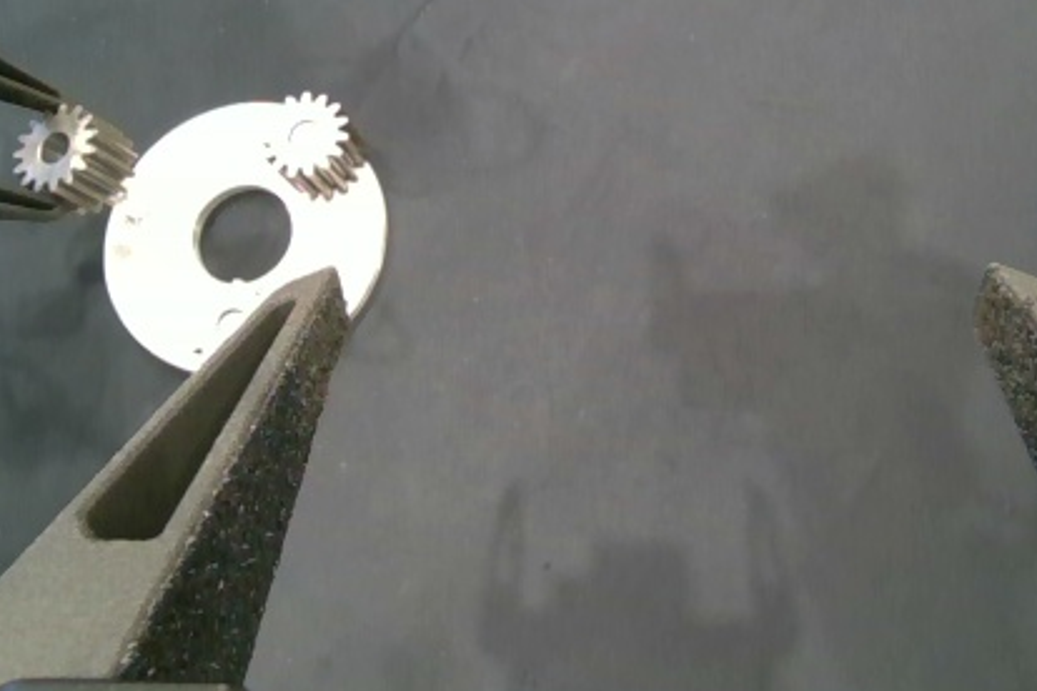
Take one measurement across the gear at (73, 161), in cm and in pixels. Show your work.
Real size ≈ 4.0 cm
Edge pixels: (55, 198), (96, 117)
Apparent size = sqrt((96 - 55)^2 + (198 - 117)^2) = 91 px
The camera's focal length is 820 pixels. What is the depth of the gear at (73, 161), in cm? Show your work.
Distance = focal length * real size / apparent size = 820 * 4.0 / 91 = 36.0 cm
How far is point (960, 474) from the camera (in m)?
0.35
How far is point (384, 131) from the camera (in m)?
0.41
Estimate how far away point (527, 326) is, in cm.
37.8
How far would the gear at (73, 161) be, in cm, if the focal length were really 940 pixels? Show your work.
Distance = focal length * real size / apparent size = 940 * 4.0 / 91 = 41.3 cm
